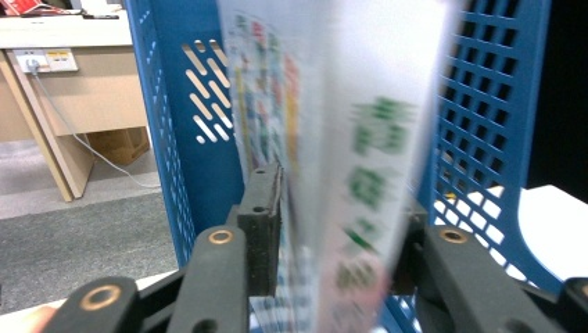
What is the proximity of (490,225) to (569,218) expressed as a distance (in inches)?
9.99

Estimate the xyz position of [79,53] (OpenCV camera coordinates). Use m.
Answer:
(-0.793, -0.421, 1.110)

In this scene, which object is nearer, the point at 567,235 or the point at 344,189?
the point at 344,189

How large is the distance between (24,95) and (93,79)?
0.796 ft

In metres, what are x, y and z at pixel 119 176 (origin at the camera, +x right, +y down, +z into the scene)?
(-0.902, 0.056, 1.563)

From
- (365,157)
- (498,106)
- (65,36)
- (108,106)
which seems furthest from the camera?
(108,106)

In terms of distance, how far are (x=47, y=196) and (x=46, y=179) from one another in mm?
164

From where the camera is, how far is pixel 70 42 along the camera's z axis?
1076 mm

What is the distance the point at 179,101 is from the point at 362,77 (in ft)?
0.68

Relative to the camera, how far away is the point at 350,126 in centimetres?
7.1

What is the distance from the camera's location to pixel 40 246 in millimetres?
1163

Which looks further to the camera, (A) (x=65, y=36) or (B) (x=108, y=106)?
(B) (x=108, y=106)

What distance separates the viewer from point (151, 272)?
42.64 inches

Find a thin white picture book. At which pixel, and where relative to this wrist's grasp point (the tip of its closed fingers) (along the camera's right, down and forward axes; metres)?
[347,172], offset (0.003, -0.005, -0.037)

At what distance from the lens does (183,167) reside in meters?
0.27

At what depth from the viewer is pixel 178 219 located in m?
0.18

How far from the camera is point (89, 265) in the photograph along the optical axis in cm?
109.9

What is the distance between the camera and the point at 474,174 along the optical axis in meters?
0.27
